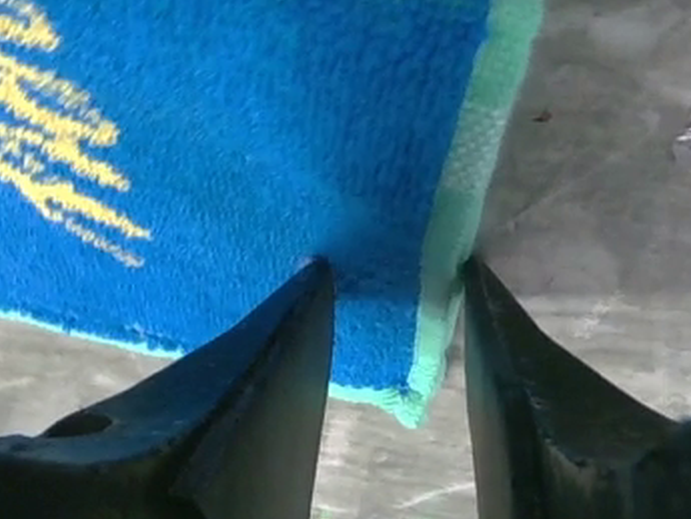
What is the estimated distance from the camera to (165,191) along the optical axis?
0.138 m

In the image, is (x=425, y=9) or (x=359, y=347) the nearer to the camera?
(x=425, y=9)

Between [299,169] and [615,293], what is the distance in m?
0.063

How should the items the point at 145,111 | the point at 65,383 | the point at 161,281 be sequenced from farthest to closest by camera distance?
the point at 65,383 → the point at 161,281 → the point at 145,111

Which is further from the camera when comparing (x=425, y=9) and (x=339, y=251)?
(x=339, y=251)

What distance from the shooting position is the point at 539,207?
12.7 centimetres

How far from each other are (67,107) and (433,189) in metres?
0.058

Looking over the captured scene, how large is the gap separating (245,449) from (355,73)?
5.0cm

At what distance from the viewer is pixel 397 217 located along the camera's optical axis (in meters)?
0.130

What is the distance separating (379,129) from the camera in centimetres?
11.3

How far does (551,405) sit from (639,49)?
0.155 feet

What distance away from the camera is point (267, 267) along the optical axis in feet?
0.494

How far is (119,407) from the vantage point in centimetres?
8.7

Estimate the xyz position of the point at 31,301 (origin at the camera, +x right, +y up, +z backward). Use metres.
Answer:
(-0.069, -0.009, -0.183)

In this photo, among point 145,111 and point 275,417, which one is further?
point 145,111

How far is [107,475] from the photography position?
5.3cm

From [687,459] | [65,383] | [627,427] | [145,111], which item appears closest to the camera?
[687,459]

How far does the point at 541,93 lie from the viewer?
0.106 m

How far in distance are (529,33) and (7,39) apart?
7.4 centimetres

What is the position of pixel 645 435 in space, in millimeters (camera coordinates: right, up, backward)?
(27, -16, -71)

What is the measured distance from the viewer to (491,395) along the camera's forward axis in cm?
9.4

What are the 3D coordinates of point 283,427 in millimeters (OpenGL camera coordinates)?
(-8, -22, -107)

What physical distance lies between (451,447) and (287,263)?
0.098 meters
